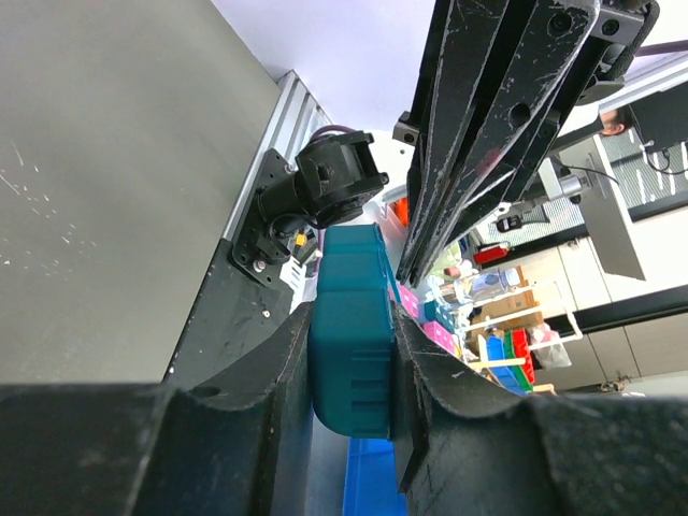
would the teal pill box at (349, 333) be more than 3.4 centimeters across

No.

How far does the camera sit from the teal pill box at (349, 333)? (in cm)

The depth is 11.1 centimeters.

